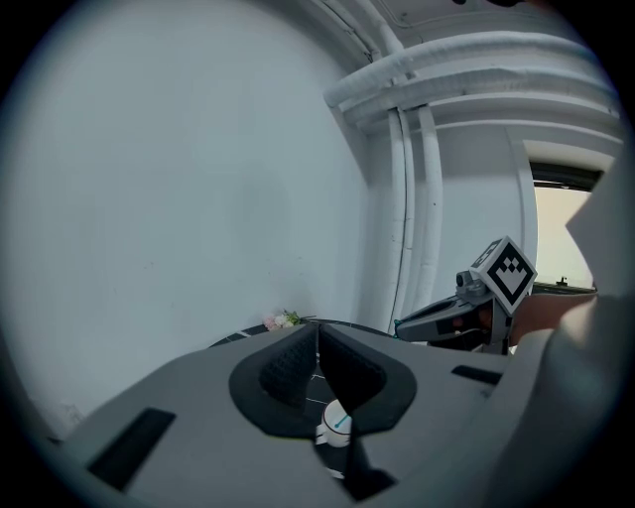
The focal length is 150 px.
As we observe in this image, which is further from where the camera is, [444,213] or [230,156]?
[444,213]

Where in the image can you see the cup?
[335, 429]

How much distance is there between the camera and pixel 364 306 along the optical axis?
1.173 meters

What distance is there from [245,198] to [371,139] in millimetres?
1234

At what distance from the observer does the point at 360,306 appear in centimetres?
119.5

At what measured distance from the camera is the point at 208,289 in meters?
0.461

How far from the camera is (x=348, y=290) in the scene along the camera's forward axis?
1.070 m

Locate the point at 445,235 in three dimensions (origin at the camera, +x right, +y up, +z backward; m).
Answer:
(0.809, 0.109, -0.768)

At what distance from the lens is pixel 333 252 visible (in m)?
0.910

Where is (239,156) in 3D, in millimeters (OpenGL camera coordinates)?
(-294, 371, -480)

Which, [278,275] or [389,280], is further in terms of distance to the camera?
[389,280]

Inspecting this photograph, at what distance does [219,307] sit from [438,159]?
4.142 ft

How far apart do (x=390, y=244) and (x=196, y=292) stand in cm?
95.1

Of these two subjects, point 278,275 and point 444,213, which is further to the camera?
point 444,213

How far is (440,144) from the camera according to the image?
72.4 centimetres

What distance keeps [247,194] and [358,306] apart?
1.136 metres

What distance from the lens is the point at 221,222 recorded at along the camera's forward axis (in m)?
0.475

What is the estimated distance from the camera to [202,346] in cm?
43.7
